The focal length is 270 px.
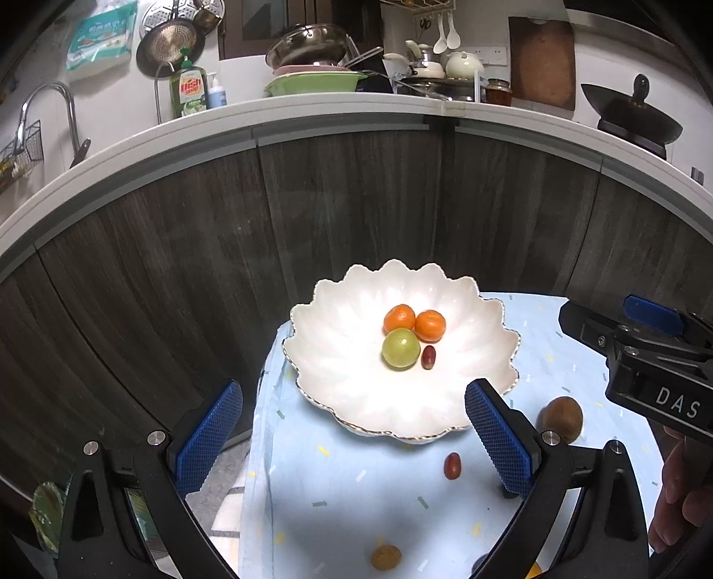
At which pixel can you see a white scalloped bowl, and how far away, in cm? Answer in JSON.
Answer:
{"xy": [472, 356], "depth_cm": 34.0}

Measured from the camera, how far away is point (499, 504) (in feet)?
0.640

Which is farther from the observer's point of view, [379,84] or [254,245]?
[379,84]

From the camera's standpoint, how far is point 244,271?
44.6 centimetres

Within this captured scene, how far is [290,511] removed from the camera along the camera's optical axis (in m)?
0.207

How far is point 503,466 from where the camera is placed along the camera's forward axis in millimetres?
68

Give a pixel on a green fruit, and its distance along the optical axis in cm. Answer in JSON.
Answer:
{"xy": [401, 349], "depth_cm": 31.8}

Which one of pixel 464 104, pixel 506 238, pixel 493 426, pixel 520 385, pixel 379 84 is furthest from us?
pixel 379 84

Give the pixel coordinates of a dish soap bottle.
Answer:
(190, 89)

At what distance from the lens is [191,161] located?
29.9 cm

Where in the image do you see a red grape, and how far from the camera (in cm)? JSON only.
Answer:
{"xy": [428, 357], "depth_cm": 33.4}

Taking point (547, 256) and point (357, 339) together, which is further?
point (547, 256)

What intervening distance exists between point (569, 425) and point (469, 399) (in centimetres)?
23.8

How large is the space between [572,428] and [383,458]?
0.220 meters

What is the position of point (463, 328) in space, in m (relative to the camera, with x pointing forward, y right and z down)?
(0.373, 0.160, 0.037)

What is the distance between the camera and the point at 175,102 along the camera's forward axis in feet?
1.604

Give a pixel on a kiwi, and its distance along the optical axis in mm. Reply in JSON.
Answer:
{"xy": [560, 419], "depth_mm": 220}

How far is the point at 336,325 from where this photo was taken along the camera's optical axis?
0.384 m

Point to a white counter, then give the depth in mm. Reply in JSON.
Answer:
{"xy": [311, 106], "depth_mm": 341}

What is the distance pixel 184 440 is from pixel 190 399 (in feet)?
1.809

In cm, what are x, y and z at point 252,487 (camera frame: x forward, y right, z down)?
(22.4, -10.5, 19.2)

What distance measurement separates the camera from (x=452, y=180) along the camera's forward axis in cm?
58.7

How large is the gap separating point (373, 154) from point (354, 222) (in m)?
0.144
